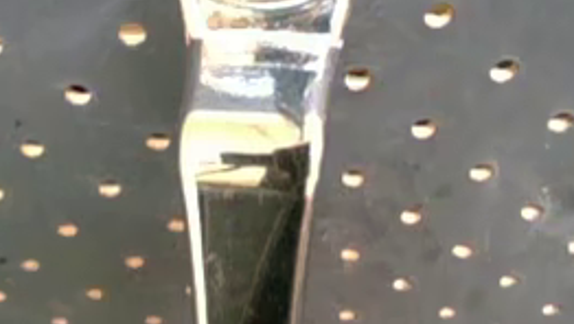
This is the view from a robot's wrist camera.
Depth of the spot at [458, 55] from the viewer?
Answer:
That's 5.0 inches.
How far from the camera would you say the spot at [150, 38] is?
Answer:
4.8 inches or so.
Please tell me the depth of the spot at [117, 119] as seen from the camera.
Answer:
I'd estimate 5.3 inches.
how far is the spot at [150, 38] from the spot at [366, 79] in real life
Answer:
About 1.5 inches.
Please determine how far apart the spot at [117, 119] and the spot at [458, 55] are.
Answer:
~2.5 inches
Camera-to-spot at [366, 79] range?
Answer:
About 5.1 inches from the camera.
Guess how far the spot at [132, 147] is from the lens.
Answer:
Depth: 5.5 inches.
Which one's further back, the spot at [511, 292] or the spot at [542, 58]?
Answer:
The spot at [511, 292].
